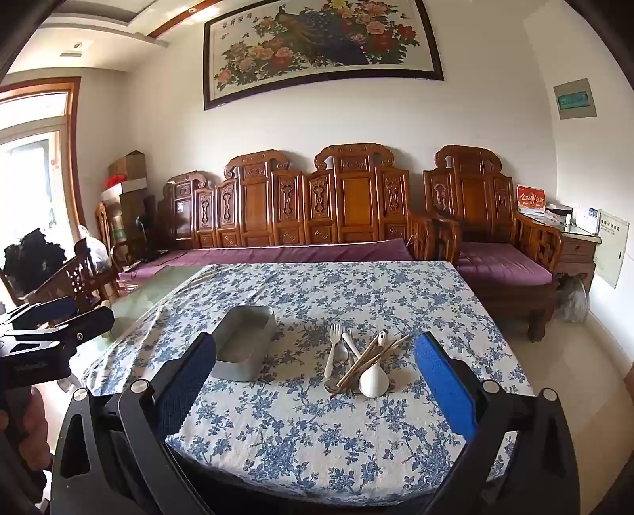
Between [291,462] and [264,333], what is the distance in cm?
28.8

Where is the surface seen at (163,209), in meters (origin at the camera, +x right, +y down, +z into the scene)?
(-1.394, -0.527, 1.875)

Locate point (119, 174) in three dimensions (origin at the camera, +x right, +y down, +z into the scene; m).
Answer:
(-1.849, -0.879, 1.626)

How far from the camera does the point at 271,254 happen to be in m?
1.49

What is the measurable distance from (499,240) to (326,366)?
60.86 inches

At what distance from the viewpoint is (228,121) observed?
156.4cm

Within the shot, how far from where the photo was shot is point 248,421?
0.35 m

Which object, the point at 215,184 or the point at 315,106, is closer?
the point at 315,106

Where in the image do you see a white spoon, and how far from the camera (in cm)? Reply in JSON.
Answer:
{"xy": [373, 381], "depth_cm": 38.8}

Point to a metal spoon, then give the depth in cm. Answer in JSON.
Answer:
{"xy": [334, 383], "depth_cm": 40.7}

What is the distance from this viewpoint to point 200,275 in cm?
97.0

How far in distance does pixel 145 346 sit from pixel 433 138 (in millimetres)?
1842

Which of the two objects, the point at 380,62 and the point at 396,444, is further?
the point at 380,62

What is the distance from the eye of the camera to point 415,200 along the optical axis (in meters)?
1.51

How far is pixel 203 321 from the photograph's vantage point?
2.130ft

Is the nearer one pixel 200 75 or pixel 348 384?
pixel 348 384

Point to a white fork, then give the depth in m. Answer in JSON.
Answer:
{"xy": [333, 351], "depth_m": 0.497}

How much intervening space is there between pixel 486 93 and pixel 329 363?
196.6 cm

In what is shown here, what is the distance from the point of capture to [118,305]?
76.8 centimetres

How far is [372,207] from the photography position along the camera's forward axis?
4.932 ft
